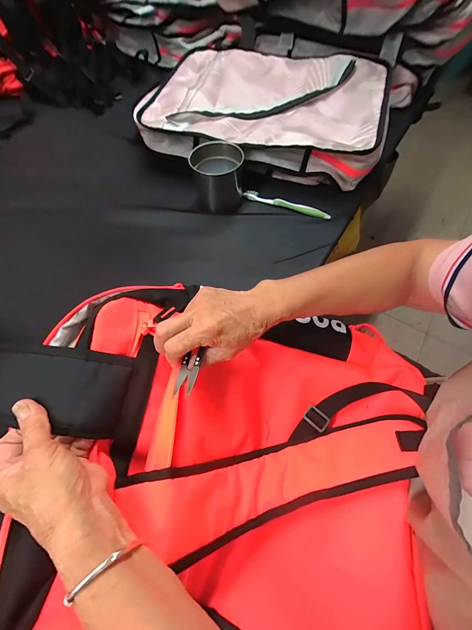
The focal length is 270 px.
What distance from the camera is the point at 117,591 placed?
189mm

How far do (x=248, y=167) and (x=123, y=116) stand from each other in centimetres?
43.7

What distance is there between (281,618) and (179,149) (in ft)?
2.592

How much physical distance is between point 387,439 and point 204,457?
0.218m

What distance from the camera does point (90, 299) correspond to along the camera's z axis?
36.2 centimetres

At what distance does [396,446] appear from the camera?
0.316m

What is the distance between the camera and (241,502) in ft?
1.060

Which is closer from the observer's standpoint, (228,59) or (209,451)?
(209,451)

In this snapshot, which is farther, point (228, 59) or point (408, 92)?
point (408, 92)

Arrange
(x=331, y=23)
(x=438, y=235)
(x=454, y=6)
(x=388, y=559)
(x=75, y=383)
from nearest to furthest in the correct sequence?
(x=75, y=383) → (x=388, y=559) → (x=454, y=6) → (x=331, y=23) → (x=438, y=235)

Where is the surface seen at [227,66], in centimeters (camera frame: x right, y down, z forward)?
(-2.1, -59.8, 65.8)

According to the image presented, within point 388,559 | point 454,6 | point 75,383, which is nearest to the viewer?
point 75,383

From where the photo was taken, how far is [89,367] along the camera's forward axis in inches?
10.83

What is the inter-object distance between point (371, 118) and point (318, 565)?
759 millimetres

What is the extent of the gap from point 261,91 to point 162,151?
28.2 cm

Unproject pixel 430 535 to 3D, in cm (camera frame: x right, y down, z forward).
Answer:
(15.0, 17.0, 21.1)

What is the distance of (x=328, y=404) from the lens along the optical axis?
38.2 cm

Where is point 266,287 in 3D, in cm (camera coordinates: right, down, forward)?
(3.6, -3.2, 31.7)

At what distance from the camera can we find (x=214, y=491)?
0.958 ft

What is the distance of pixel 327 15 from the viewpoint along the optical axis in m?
0.709

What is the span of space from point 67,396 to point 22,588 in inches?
6.14

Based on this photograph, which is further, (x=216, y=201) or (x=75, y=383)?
(x=216, y=201)

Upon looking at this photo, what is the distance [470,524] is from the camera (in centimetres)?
18.6
